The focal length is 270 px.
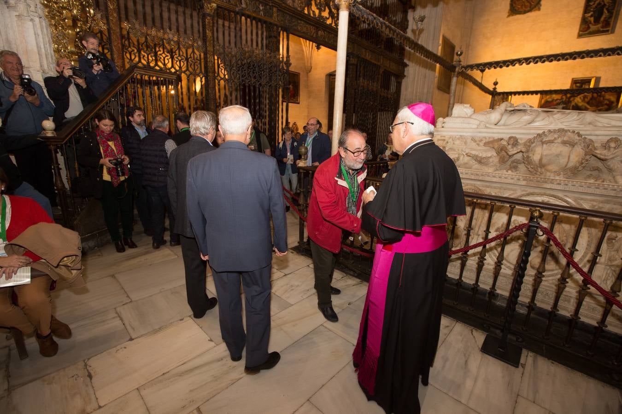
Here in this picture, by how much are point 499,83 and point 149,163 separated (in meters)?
13.3

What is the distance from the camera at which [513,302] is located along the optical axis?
2.23 m

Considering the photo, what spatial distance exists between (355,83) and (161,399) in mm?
8967

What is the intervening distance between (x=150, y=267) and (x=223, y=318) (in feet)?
7.27

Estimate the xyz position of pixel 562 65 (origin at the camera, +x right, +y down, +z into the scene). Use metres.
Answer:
(9.33, -5.28, 10.14)

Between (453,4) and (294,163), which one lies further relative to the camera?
(453,4)

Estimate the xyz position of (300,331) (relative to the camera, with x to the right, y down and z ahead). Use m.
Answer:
(-0.10, 1.15, 2.52)

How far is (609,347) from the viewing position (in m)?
2.50

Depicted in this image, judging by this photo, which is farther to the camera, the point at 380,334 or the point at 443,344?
the point at 443,344

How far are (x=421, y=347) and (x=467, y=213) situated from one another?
8.41 ft

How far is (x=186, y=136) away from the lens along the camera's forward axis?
378 centimetres

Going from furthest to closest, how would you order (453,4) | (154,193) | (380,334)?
(453,4), (154,193), (380,334)

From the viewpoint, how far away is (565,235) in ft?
9.56

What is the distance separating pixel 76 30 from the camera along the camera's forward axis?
4301mm

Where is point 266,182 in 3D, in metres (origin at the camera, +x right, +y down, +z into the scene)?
(-0.28, -0.15, 1.70)

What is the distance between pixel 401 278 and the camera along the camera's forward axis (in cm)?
158

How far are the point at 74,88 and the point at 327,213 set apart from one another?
14.5 ft

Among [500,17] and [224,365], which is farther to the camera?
[500,17]

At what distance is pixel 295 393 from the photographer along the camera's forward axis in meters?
1.90

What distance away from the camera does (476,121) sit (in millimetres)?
3465

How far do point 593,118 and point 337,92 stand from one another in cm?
272

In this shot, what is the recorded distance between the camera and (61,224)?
3.79 meters

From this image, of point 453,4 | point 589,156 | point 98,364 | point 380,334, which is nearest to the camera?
point 380,334
